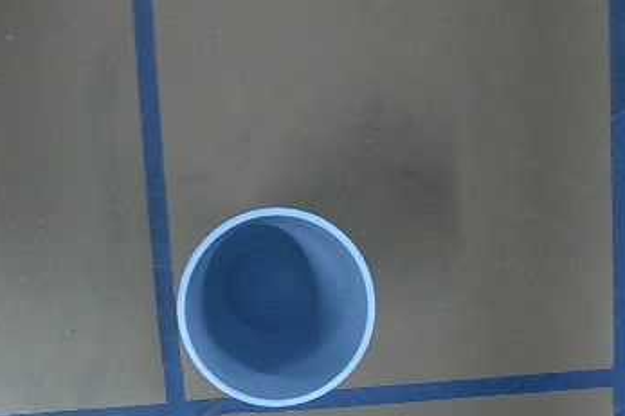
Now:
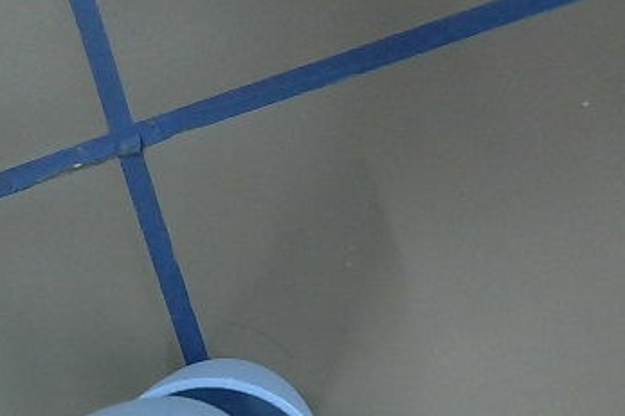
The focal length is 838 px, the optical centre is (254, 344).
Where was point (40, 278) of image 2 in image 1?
out of view
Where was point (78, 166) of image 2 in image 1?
out of view
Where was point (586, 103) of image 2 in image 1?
[12, 38]
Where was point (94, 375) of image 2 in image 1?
out of view
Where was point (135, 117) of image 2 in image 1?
out of view
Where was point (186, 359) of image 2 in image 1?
out of view
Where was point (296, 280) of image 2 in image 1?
out of view
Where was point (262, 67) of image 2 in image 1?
out of view
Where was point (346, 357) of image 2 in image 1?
out of view
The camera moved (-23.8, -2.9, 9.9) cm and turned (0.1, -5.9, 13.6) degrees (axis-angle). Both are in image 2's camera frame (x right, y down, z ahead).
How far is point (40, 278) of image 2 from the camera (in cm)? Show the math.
Match in image 1: out of view, so can't triangulate
Depth: about 34.6 cm
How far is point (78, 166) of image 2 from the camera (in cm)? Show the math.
Match in image 1: out of view, so can't triangulate
Depth: about 33.9 cm
